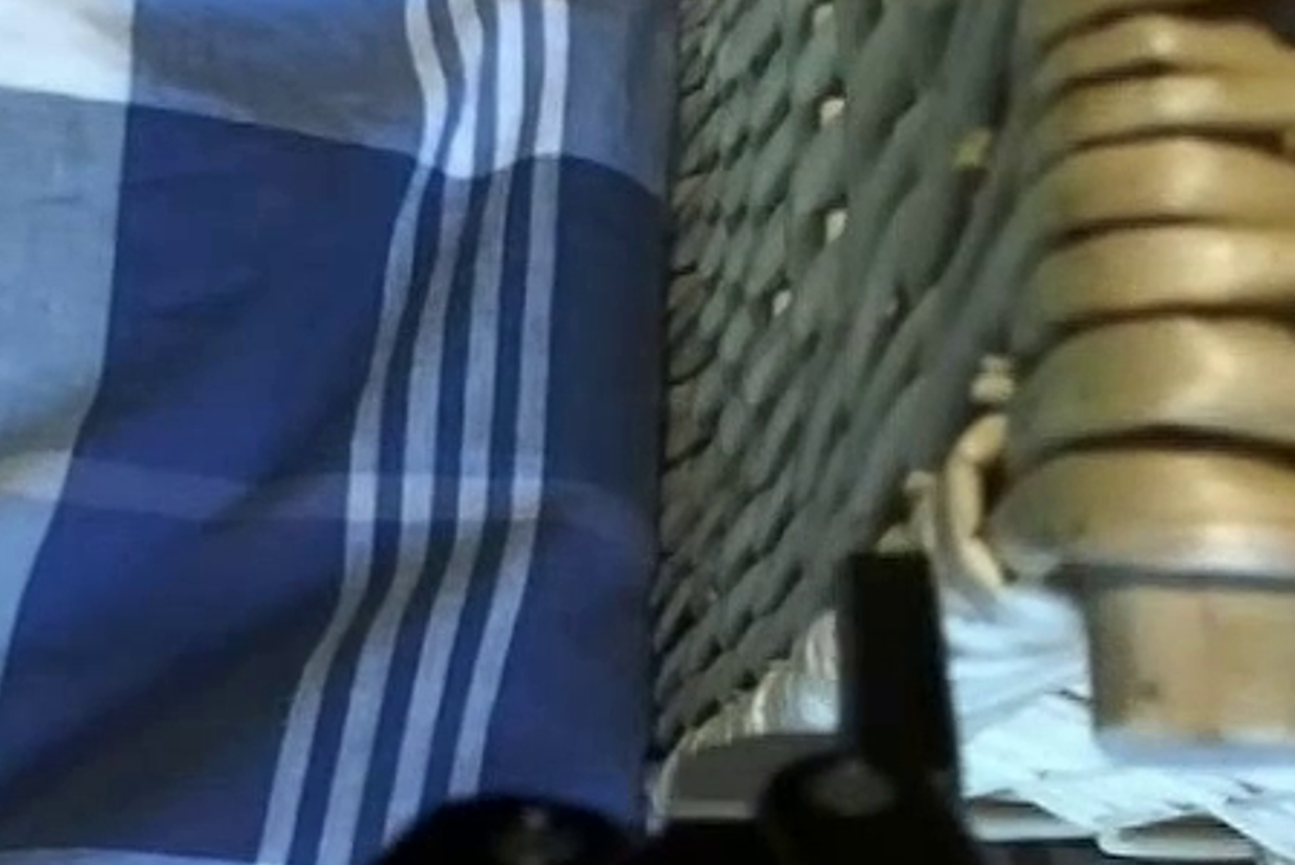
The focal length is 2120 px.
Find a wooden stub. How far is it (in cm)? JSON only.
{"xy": [1206, 661], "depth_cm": 15.4}
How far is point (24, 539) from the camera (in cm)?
39.8
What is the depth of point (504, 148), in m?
0.452
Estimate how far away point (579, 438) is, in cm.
43.0
